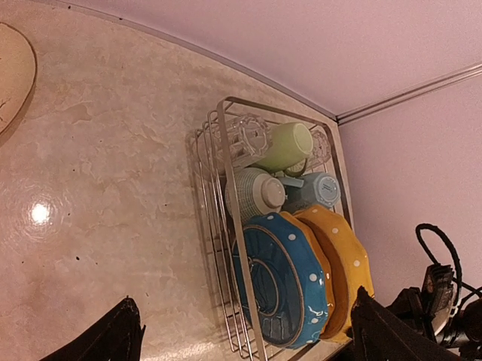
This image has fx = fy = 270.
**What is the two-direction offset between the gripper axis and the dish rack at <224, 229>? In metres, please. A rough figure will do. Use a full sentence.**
To line the gripper up with the dish rack at <224, 229> in its own frame, it should move 0.03 m to the left and 0.18 m down.

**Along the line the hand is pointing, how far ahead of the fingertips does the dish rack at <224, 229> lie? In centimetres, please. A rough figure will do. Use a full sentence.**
For the fingertips to be even with the dish rack at <224, 229>, the arm must advance 30 cm.

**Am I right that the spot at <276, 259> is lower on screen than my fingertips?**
No.

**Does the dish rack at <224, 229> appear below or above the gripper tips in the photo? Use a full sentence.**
In the photo, the dish rack at <224, 229> is above the gripper tips.

